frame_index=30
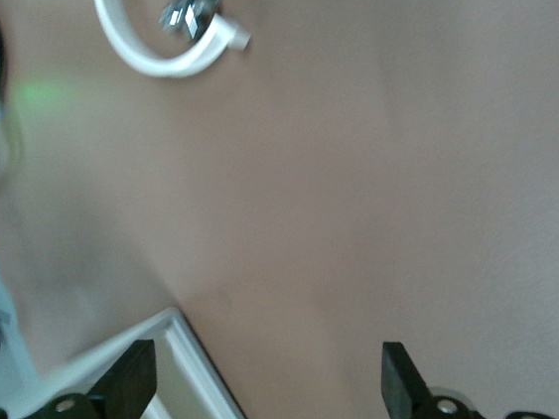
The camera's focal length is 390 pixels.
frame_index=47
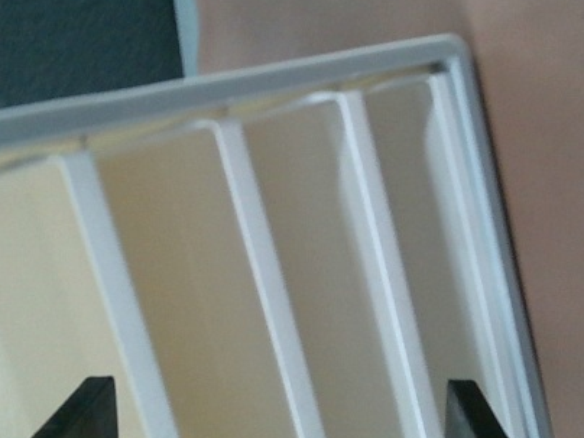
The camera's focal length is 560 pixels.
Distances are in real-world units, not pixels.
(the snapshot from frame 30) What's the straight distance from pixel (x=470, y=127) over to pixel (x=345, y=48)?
Just about 114 millimetres.
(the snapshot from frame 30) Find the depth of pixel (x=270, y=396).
About 452 millimetres.
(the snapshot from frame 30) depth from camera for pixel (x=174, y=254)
It's 463 millimetres away.
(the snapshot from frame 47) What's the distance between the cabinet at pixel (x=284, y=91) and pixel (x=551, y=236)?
They're about 169 millimetres apart.
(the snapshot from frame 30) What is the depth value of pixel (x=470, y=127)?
I'd say 277 millimetres.
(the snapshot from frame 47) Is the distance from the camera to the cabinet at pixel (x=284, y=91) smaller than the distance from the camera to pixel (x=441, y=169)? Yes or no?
yes
